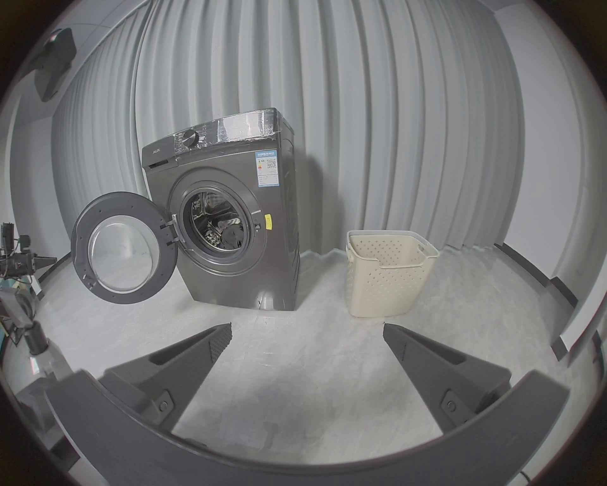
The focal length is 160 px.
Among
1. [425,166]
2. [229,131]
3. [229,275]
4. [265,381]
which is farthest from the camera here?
[425,166]

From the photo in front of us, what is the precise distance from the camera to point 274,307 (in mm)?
764

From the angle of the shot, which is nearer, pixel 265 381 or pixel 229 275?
pixel 265 381

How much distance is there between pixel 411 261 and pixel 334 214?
1.913 ft

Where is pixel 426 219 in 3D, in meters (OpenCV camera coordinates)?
(0.927, -0.183, 1.062)

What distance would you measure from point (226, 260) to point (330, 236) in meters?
0.750

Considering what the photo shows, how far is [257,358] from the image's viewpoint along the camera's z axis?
569 millimetres

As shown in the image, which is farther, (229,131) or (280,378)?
(280,378)

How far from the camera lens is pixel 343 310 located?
77.4cm

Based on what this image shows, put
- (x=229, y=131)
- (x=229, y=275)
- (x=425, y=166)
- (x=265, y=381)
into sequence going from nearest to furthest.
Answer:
(x=229, y=131) → (x=265, y=381) → (x=229, y=275) → (x=425, y=166)

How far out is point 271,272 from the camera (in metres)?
0.659

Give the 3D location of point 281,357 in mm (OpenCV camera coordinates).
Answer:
(-91, 455, 574)

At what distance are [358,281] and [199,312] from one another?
825 millimetres

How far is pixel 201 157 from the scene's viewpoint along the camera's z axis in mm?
453

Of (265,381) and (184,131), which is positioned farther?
(265,381)

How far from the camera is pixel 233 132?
0.413 m

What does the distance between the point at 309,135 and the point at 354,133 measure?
0.271 metres

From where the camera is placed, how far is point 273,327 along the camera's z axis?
0.706m

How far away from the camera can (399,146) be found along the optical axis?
865 mm

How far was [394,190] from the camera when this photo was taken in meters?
1.005

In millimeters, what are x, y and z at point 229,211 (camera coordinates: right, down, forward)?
(-413, -174, 856)

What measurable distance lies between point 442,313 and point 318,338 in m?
0.663

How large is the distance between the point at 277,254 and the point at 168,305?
809 millimetres
